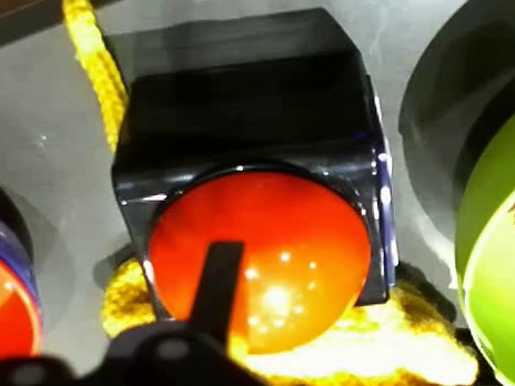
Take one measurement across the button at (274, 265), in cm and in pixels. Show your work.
Real span ≈ 8.3 cm
Endpoints: (167, 207), (351, 307)
Span in pixels = √((351 - 167)² + (307 - 207)²) = 209 px
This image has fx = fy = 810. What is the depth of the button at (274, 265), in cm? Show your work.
Distance from the camera = focal length · real span / span in pixels = 810 · 8.3 / 209 = 32.2 cm
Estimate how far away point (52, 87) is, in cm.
37.6
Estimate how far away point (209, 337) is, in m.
0.12
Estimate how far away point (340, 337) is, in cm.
41.2
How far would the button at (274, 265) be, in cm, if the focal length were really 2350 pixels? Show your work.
Distance from the camera = focal length · real span / span in pixels = 2350 · 8.3 / 209 = 93.3 cm
